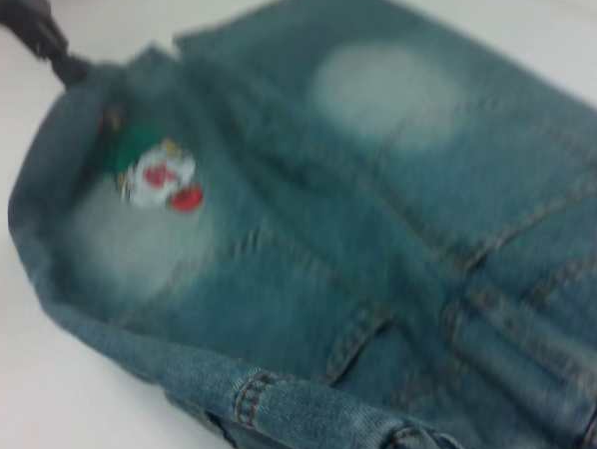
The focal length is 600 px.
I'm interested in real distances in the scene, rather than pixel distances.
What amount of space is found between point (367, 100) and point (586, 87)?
15.4 centimetres

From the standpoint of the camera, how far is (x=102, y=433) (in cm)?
32.4

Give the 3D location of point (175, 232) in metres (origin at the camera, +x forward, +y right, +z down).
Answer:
(0.423, -0.086, 0.006)

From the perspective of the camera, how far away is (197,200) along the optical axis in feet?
1.451

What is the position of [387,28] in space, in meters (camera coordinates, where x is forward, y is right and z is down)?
(0.545, 0.080, -0.175)

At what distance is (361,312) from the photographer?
1.109 feet

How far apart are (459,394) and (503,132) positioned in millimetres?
195

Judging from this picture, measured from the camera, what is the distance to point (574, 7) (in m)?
0.500

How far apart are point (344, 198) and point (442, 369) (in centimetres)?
13.9

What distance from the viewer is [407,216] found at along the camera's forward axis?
1.226 ft

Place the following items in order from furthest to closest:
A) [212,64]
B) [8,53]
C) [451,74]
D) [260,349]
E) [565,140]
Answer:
[8,53] > [212,64] > [451,74] > [565,140] > [260,349]

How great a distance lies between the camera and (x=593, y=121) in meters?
0.400

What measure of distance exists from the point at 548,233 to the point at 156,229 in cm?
25.7

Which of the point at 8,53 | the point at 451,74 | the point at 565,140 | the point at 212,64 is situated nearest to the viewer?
the point at 565,140

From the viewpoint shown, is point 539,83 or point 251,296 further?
point 539,83

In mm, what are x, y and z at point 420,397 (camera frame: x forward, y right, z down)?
(297, 60, 85)

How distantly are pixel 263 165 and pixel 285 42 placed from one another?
0.572 feet

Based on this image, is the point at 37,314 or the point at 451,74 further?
the point at 451,74

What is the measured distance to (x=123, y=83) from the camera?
0.583 m

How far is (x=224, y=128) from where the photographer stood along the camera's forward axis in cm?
49.3

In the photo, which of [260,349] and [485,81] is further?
[485,81]

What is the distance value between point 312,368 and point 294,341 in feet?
0.069

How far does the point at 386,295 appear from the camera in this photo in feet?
1.123
